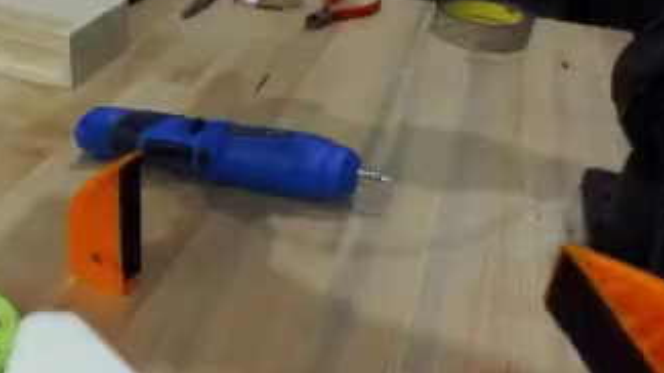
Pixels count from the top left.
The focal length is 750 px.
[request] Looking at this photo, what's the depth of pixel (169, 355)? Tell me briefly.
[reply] Close to 382 mm.
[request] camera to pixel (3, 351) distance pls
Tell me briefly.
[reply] It's 337 mm away.
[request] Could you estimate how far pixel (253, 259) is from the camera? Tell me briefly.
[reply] Close to 465 mm.
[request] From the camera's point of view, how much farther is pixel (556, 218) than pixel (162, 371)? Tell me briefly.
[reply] Pixel (556, 218) is farther by 187 mm.
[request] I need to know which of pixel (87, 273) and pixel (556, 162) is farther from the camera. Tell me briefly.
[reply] Pixel (556, 162) sits farther back.
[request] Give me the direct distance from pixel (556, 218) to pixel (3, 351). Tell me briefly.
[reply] 387 mm
